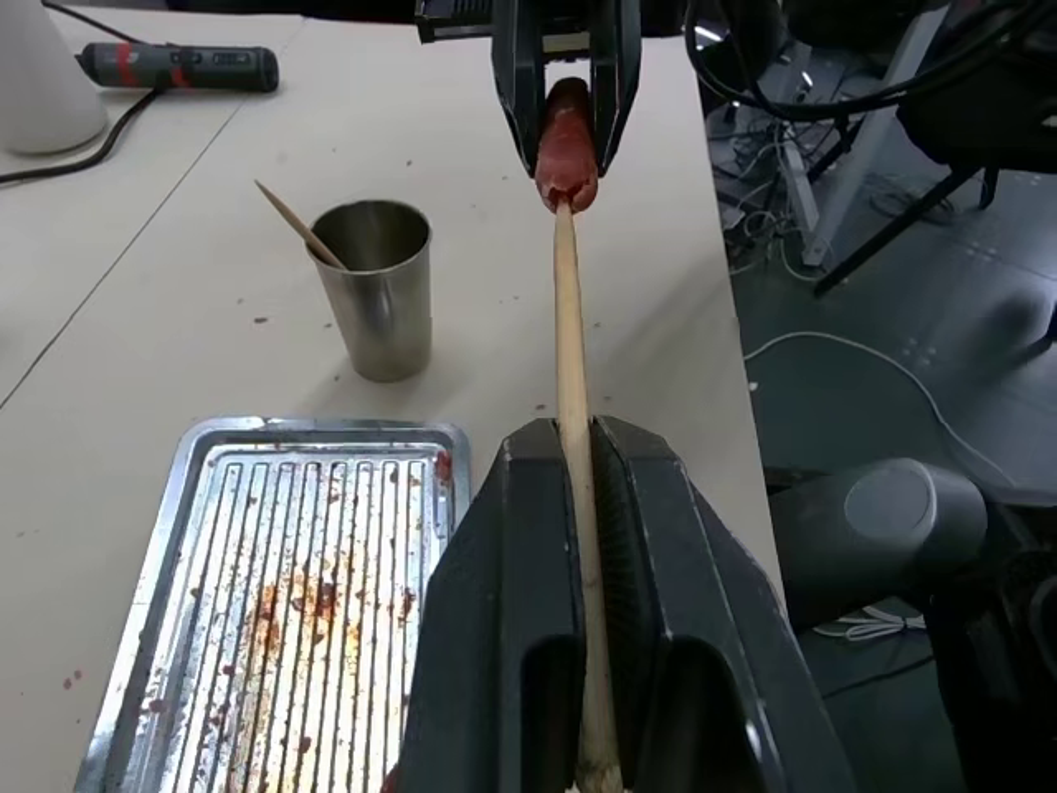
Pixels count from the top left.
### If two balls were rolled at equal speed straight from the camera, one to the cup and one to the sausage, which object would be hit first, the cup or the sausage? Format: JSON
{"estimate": "the sausage"}

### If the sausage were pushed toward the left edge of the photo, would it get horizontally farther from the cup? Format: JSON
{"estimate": "no"}

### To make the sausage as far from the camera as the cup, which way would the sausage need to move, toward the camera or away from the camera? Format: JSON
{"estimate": "away from the camera"}

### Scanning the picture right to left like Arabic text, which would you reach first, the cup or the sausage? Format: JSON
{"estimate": "the sausage"}

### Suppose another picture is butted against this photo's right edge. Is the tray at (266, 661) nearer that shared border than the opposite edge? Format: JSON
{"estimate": "no"}

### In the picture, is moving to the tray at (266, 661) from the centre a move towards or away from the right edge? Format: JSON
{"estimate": "away from"}

